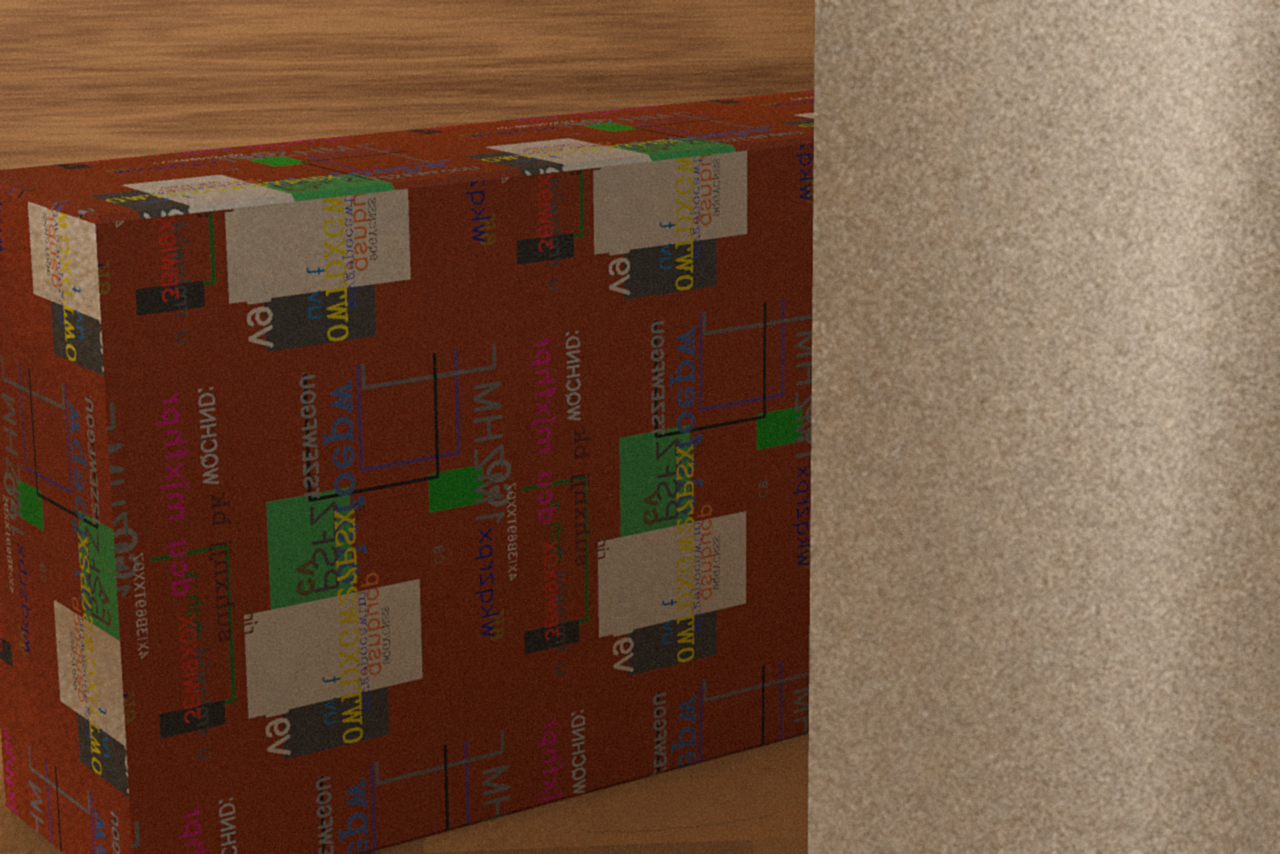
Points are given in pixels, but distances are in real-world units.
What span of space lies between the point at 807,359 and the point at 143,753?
0.11m

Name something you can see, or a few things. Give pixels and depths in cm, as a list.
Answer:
- box [402,474]: 32.8 cm

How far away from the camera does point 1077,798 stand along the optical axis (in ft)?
0.55

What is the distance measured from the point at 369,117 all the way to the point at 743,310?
0.30m

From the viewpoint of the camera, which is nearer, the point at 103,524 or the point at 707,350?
the point at 103,524

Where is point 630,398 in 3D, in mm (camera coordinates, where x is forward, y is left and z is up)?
(346, 1, 4)

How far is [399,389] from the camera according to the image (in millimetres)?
326

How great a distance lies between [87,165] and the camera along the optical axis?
336 millimetres

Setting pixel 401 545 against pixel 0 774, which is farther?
pixel 0 774

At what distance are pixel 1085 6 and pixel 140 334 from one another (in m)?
0.17

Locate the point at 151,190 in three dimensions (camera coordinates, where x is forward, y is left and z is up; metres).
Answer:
(0.316, 0.058, 0.028)

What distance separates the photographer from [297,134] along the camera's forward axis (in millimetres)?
635

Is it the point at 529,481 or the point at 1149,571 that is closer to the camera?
the point at 1149,571

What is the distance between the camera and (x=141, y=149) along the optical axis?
632 mm

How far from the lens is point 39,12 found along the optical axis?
62.2 centimetres

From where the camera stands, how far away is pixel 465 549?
336mm

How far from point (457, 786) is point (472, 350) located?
2.27 inches

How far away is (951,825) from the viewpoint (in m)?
0.18
